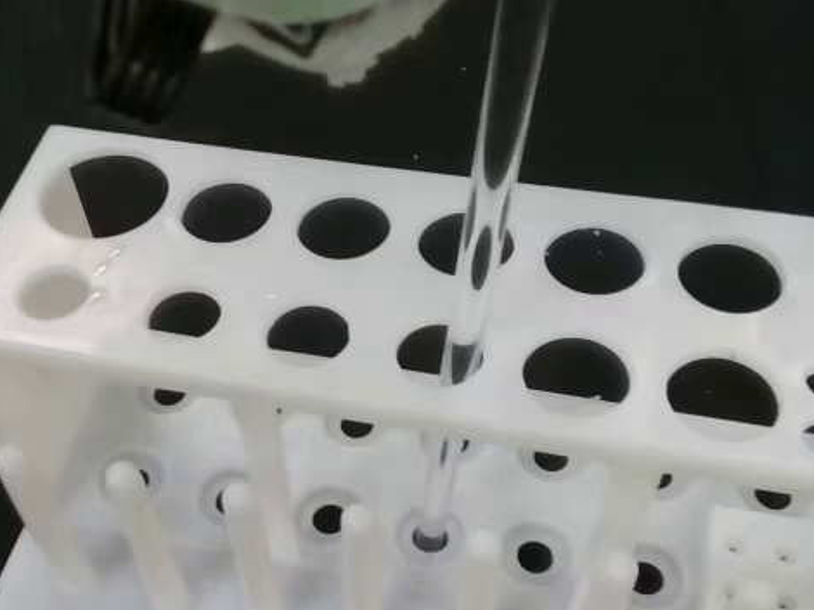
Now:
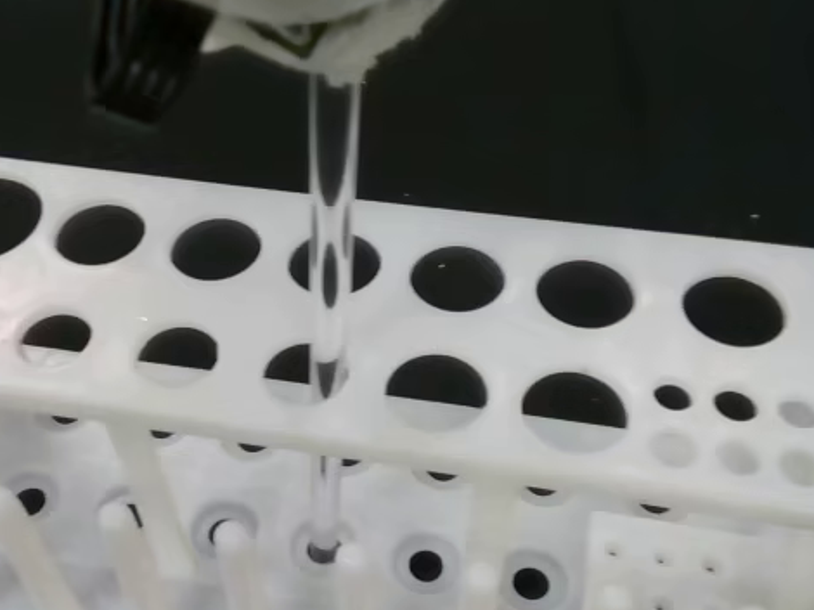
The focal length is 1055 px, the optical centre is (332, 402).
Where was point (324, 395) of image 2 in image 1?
[457, 378]
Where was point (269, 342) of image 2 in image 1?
[400, 322]
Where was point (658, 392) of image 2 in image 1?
[810, 380]
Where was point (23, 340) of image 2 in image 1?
[151, 317]
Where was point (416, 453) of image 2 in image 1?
[554, 437]
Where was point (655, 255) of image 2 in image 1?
[803, 240]
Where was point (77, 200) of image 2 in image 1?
[203, 178]
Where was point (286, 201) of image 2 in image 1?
[417, 181]
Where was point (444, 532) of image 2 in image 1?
[555, 524]
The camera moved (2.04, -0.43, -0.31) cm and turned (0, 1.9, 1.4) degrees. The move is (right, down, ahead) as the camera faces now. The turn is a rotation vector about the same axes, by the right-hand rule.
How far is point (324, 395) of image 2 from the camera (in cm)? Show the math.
In image 1: (457, 378)
Lens distortion: small
With the camera's turn undone = (457, 378) rotated by (0, -1.9, -1.4) degrees = (421, 375)
Parallax in x = 421 - 324 = 97 px
Pixels from centre = 421 - 332 = 89 px
Depth = (focal length * move right - pixels from centre * move ahead) / parallax = (1055 * 2.04 - 89 * (-0.31)) / 97 = (2152.2 - (-27.59)) / 97 = 2179.79 / 97 = 22.5 cm
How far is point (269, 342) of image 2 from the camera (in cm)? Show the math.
In image 1: (400, 322)
Lens distortion: small
With the camera's turn undone = (400, 322) rotated by (0, -1.9, -1.4) degrees = (363, 321)
Parallax in x = 363 - 269 = 94 px
Pixels from centre = 363 - 332 = 31 px
Depth = (focal length * move right - pixels from centre * move ahead) / parallax = (1055 * 2.04 - 31 * (-0.31)) / 94 = (2152.2 - (-9.61)) / 94 = 2161.81 / 94 = 23.0 cm
